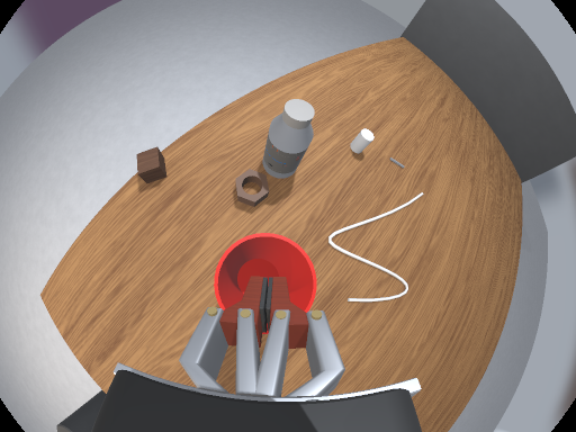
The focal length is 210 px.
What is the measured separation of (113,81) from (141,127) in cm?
67.8

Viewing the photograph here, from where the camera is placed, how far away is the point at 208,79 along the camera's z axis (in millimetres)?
1089

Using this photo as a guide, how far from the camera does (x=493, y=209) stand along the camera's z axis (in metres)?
0.404

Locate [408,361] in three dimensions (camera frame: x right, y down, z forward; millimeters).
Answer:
(200, 241, 252)

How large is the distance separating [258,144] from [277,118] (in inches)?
3.60

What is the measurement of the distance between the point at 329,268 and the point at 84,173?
4.384 feet

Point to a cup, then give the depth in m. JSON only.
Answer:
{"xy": [263, 267], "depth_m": 0.246}

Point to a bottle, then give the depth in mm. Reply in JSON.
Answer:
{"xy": [288, 138], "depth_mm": 204}

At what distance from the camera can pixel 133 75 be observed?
39.18 inches

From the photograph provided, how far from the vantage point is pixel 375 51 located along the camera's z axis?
0.460 m

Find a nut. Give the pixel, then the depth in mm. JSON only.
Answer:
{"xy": [257, 180], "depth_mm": 266}

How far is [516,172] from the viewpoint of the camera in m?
0.558

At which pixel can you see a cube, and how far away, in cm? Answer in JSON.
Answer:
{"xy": [151, 165], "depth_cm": 22.0}

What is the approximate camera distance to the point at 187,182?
0.256 meters

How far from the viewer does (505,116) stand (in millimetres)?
475

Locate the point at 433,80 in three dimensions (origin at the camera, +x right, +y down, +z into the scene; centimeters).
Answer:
(50.8, -47.3, 50.8)

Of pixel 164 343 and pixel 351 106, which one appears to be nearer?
pixel 164 343

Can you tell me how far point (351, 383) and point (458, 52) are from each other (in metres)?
1.098

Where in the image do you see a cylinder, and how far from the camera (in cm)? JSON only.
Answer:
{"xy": [361, 141], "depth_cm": 29.5}

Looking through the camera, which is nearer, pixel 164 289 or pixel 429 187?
pixel 164 289

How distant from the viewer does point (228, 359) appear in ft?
0.692

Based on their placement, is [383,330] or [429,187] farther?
[429,187]
